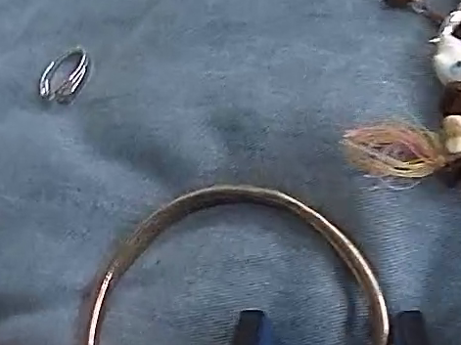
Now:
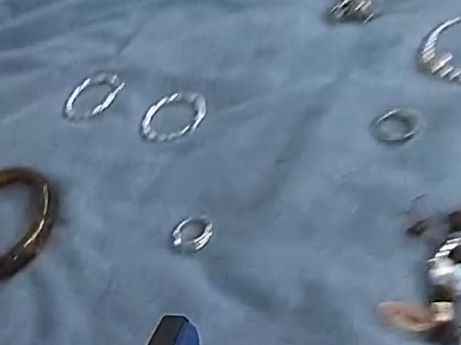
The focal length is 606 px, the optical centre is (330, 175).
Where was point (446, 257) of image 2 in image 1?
[457, 35]
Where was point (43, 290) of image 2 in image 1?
out of view
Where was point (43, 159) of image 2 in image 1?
out of view
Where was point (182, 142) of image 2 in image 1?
out of view
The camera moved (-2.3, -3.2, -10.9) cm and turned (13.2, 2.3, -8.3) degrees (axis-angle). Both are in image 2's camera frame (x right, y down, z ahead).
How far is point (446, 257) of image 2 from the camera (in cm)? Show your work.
Match in image 1: (457, 35)
Lens distortion: too large to triangulate
Estimated depth ≈ 25.0 cm
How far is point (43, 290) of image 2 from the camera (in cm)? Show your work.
Match in image 1: out of view, so can't triangulate
Estimated depth ≈ 27.3 cm
